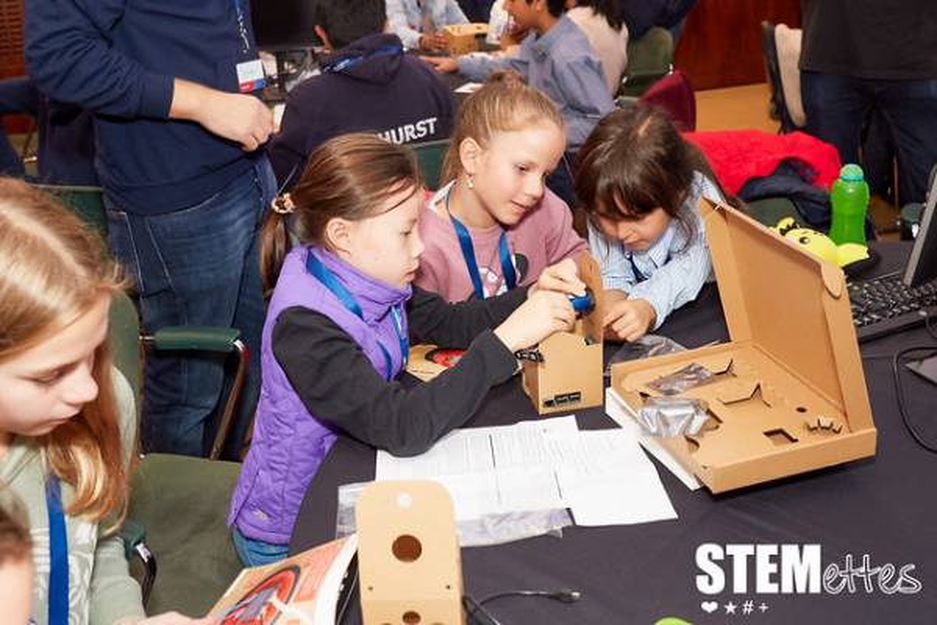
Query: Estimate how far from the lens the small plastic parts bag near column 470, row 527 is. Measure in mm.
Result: around 2062 millimetres
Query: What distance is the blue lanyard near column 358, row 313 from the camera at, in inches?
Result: around 92 inches
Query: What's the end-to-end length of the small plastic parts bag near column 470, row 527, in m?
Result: around 0.30 metres
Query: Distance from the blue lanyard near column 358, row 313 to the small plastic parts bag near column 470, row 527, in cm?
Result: around 42 centimetres
